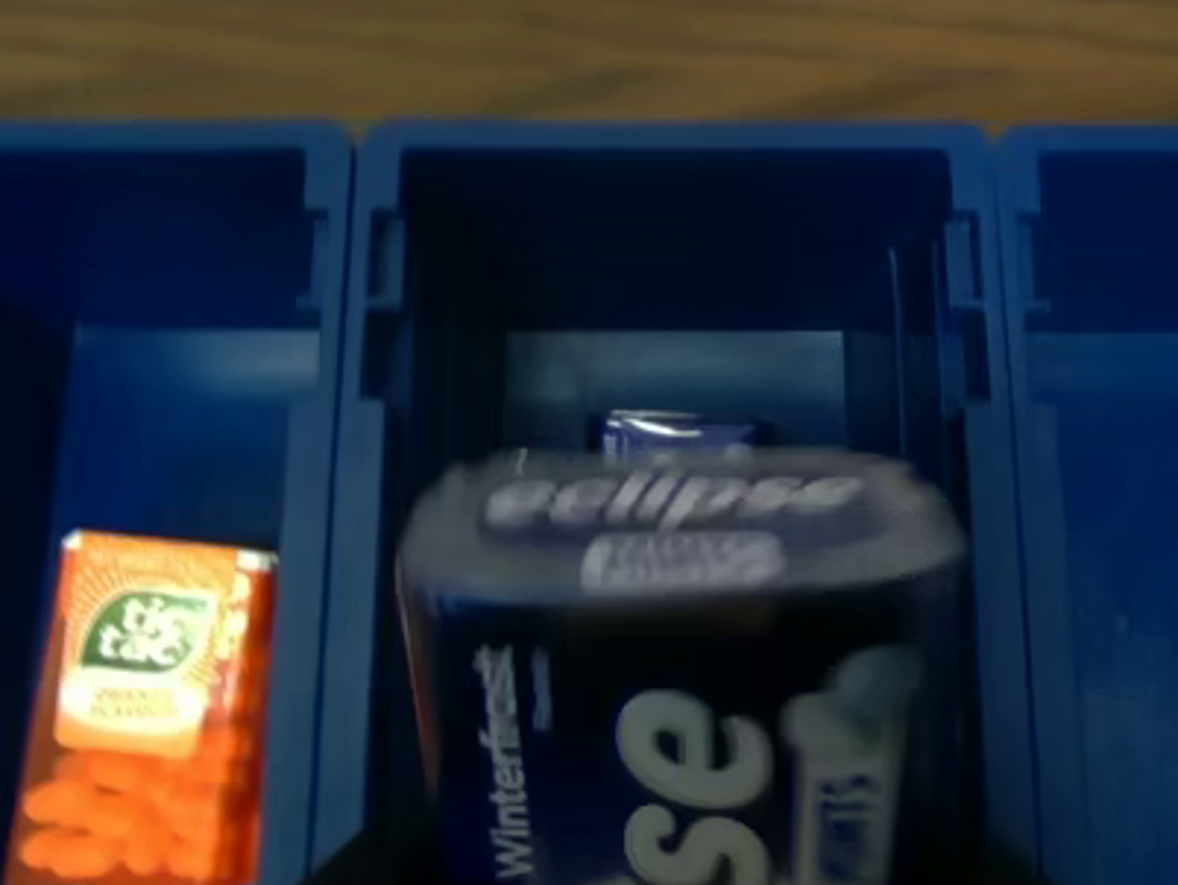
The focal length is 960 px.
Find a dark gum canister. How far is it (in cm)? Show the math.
Position in the image: (681, 704)
Edge pixels: (420, 722), (924, 722)
Apparent size = 924 - 420 = 504 px
True size ≈ 3.5 cm
Depth = focal length · true size / apparent size = 960 · 3.5 / 504 = 6.7 cm
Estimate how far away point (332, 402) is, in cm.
14.0
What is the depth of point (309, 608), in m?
0.134
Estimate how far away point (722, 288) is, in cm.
19.7
